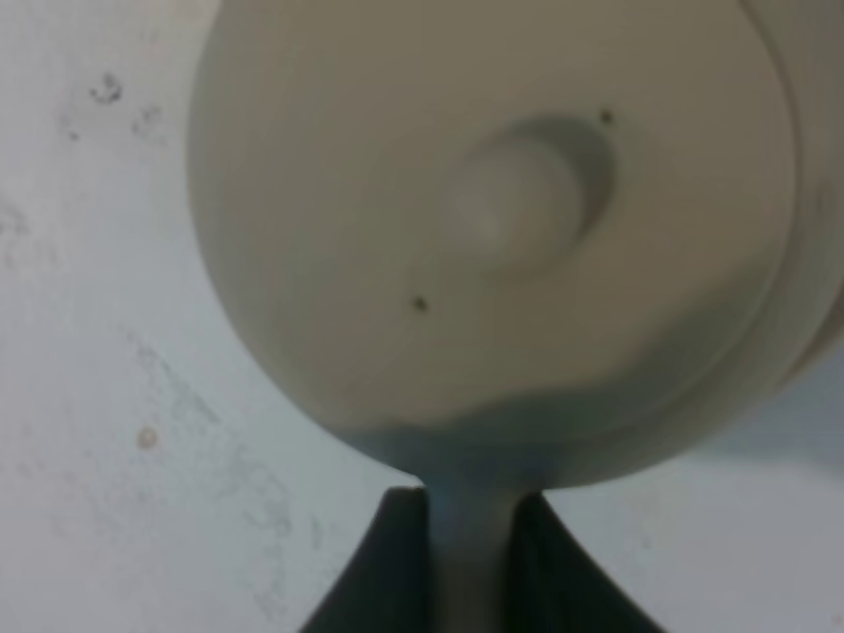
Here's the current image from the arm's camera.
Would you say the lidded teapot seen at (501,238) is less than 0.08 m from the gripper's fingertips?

Yes.

